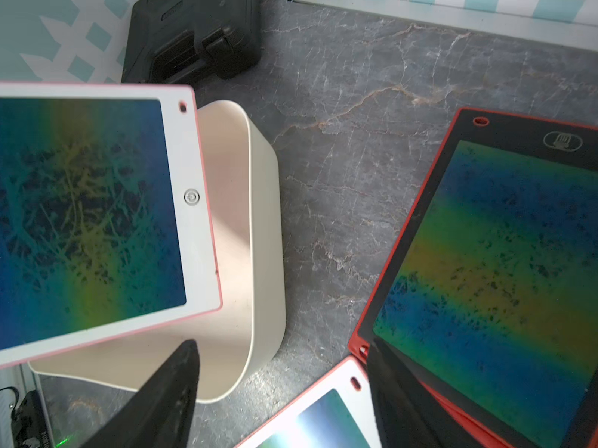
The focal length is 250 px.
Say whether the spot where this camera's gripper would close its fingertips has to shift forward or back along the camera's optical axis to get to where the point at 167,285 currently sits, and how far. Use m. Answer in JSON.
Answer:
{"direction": "forward", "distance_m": 0.089}

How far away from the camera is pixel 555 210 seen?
0.625 ft

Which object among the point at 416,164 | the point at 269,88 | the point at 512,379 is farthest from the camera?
the point at 269,88

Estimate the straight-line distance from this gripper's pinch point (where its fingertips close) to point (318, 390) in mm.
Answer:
163

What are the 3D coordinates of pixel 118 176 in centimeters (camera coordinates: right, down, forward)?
(-13.1, -3.2, 17.3)

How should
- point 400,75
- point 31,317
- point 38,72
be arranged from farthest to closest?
1. point 38,72
2. point 400,75
3. point 31,317

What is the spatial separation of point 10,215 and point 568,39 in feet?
1.397

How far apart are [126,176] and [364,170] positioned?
8.16 inches

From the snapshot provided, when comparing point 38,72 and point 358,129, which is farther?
point 38,72

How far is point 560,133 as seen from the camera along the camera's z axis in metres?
0.197

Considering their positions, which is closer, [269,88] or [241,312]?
[241,312]

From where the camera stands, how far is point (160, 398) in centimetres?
6.7

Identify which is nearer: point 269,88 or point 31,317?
point 31,317

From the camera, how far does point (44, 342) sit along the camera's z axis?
158 mm

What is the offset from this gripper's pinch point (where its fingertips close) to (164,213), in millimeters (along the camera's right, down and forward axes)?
(-97, -56, 88)

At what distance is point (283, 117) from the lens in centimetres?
30.7

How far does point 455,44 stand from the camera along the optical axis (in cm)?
24.3

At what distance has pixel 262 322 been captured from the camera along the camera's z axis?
0.652 ft

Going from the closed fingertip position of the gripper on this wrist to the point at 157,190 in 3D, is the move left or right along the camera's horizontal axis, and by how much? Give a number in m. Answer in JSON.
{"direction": "left", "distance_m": 0.102}

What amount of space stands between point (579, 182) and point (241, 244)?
291mm

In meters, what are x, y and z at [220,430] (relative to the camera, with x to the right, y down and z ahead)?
(-0.083, 0.200, 0.261)

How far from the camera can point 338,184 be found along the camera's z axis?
262mm

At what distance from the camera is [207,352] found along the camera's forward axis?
0.874 ft

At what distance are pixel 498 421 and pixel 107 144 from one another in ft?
1.068

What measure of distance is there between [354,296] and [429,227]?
0.085 meters

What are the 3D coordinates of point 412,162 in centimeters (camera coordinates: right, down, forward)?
(10.4, -5.4, 23.8)
